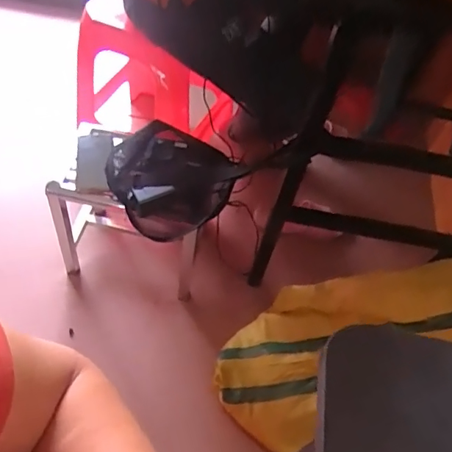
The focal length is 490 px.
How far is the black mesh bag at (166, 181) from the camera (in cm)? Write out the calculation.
Endpoints: (113, 148), (220, 212)
True size ≈ 24.8 cm
Apparent size = sqrt((220 - 113)^2 + (212 - 148)^2) = 125 px
Depth = focal length * true size / apparent size = 490 * 24.8 / 125 = 97.2 cm
